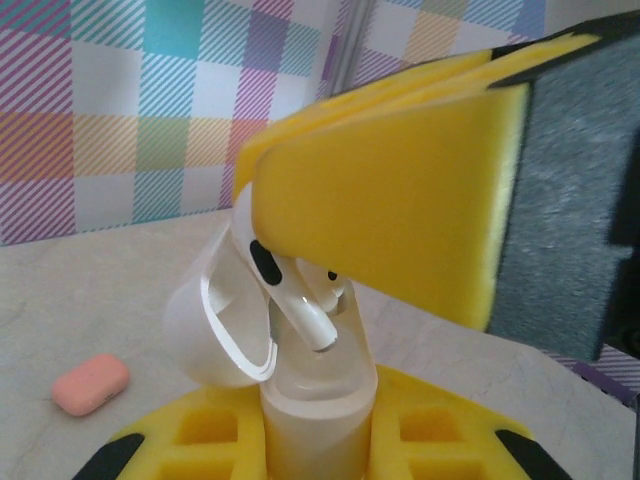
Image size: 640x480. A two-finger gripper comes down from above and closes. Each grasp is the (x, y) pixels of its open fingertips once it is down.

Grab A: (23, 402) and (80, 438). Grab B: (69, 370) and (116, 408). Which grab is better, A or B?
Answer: B

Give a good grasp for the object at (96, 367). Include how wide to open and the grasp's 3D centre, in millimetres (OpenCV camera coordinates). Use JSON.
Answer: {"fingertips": [[63, 371], [122, 406]], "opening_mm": 70, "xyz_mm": [-205, 136, 359]}

